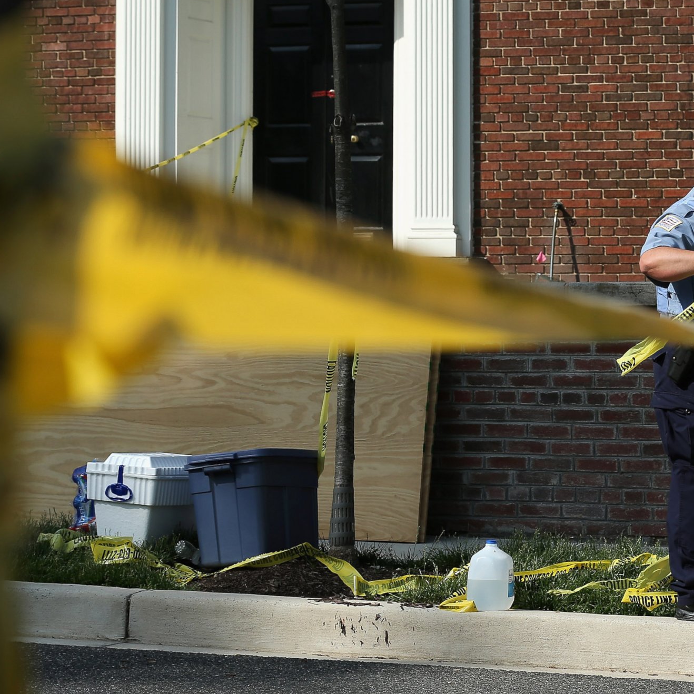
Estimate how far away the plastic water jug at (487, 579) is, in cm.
1147.7
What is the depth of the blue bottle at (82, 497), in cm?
1503.1
